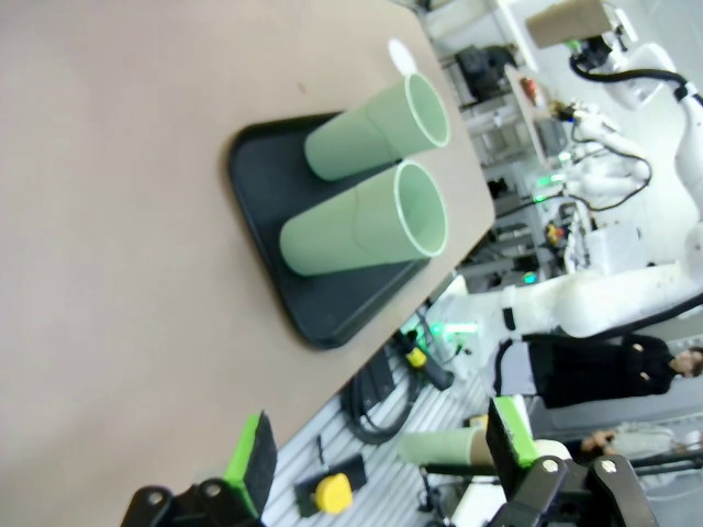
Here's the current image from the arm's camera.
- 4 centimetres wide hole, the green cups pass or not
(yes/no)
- No.
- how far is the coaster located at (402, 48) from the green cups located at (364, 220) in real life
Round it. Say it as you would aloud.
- Sixty-one centimetres.
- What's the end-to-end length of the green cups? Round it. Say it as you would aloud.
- Seventeen centimetres.
